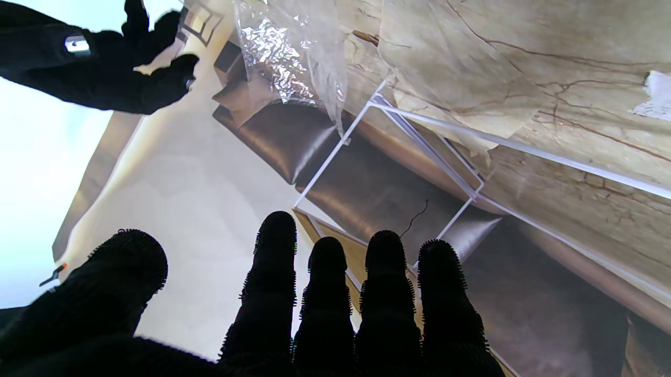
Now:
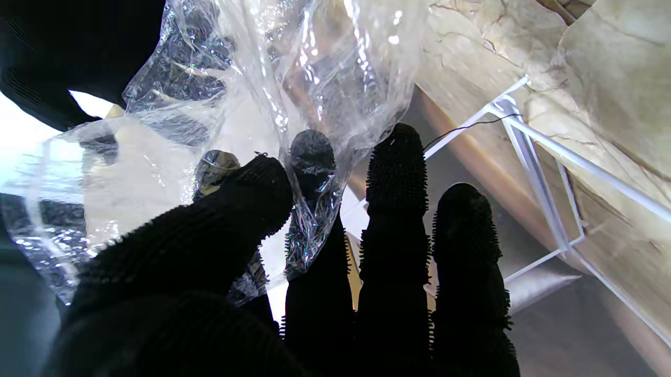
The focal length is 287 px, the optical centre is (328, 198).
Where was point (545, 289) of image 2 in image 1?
[480, 236]
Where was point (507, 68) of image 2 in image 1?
[373, 77]
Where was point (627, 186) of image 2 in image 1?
[433, 120]
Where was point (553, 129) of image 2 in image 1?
[410, 106]
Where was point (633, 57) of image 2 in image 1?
[405, 55]
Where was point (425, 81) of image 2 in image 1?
[346, 104]
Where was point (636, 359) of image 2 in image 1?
[558, 266]
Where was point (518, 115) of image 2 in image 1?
[388, 103]
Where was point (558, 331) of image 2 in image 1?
[499, 265]
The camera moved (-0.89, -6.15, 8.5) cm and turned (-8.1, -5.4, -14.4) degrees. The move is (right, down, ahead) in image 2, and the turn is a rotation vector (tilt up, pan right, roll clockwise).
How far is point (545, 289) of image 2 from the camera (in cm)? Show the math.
Same point in image 1: (480, 236)
Lens distortion: small
Corrected for the turn = (480, 236) rotated by (8.1, 5.4, 14.4) degrees = (503, 238)
Parallax in y = 238 - 289 = -51 px
Pixels from centre = 238 - 198 = 40 px
Depth = (focal length × move down - pixels from centre × move ahead) / parallax = (287 × (-6.15) - 40 × 8.5) / (-51) = (-1765.05 - 340) / (-51) = -2105.05 / (-51) = 41.3 cm
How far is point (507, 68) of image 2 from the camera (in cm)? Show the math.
Same point in image 1: (373, 77)
Lens distortion: small
Corrected for the turn = (373, 77) rotated by (8.1, 5.4, 14.4) degrees = (443, 43)
Parallax in x = 443 - 507 = -64 px
Pixels from centre = 443 - 328 = 115 px
Depth = (focal length × move right - pixels from centre × move ahead) / parallax = (287 × (-0.89) - 115 × 8.5) / (-64) = (-255.43 - 977.5) / (-64) = -1232.93 / (-64) = 19.3 cm
